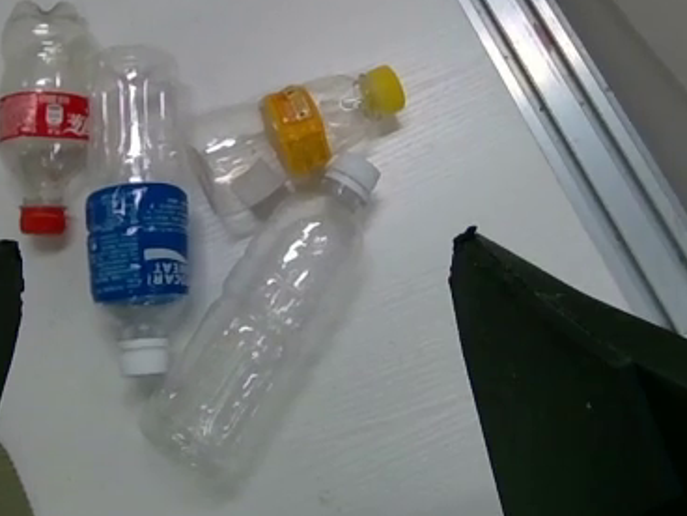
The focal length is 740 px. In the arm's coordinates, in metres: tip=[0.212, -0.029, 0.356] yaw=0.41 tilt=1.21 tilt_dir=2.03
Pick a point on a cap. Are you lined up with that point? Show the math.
Cap: pixel (142, 356)
Where the gripper would land if lowered vertically: (319, 362)
Offset right in the image ≈ -0.101 m
Offset up in the image ≈ 0.003 m
Image right, in the arm's axes = (cos(yaw), sin(yaw)) = (cos(0.41), sin(0.41)) = (0.917, 0.399)
Image up, in the arm's axes = (-sin(yaw), cos(yaw)) = (-0.399, 0.917)
Move = offset right · image right + offset up · image up = -0.101 · (0.917, 0.399) + 0.003 · (-0.399, 0.917) = (-0.094, -0.038) m
Target = tip + move = (0.212, -0.029) + (-0.094, -0.038) = (0.118, -0.067) m
Distance to move = √((-0.094)² + (-0.038)²) = 0.101 m
Lined up (within 0.02 m)? 0.101 ≥ 0.02, so no
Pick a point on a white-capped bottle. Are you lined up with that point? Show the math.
White-capped bottle: pixel (139, 199)
Where the gripper would land if lowered vertically: (319, 362)
Offset right in the image ≈ -0.103 m
Offset up in the image ≈ 0.093 m
Image right, in the arm's axes = (cos(yaw), sin(yaw)) = (cos(0.41), sin(0.41)) = (0.917, 0.399)
Image up, in the arm's axes = (-sin(yaw), cos(yaw)) = (-0.399, 0.917)
Move = offset right · image right + offset up · image up = -0.103 · (0.917, 0.399) + 0.093 · (-0.399, 0.917) = (-0.132, 0.044) m
Target = tip + move = (0.212, -0.029) + (-0.132, 0.044) = (0.080, 0.015) m
Distance to move = √((-0.132)² + 0.044²) = 0.139 m
Lined up (within 0.02 m)? 0.139 ≥ 0.02, so no
